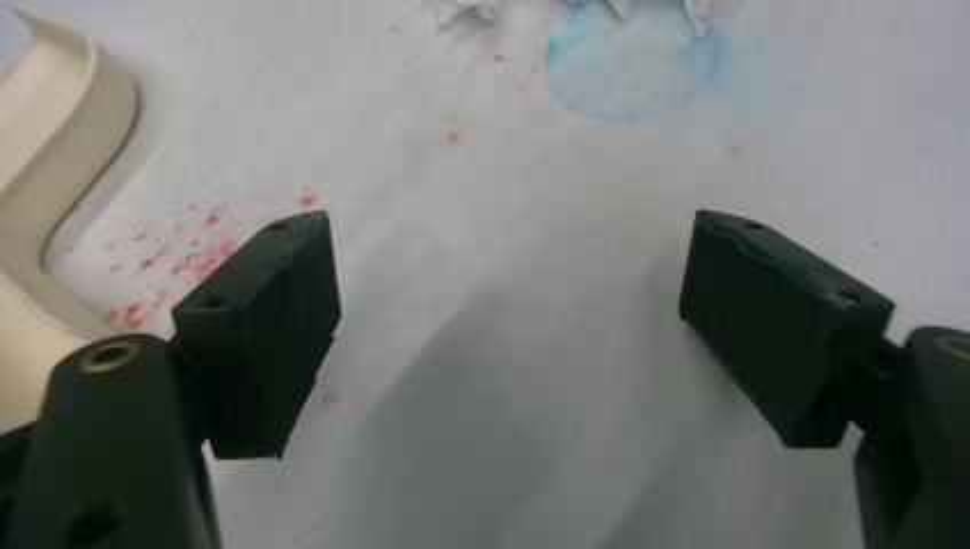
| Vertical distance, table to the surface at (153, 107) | 0.0 centimeters |
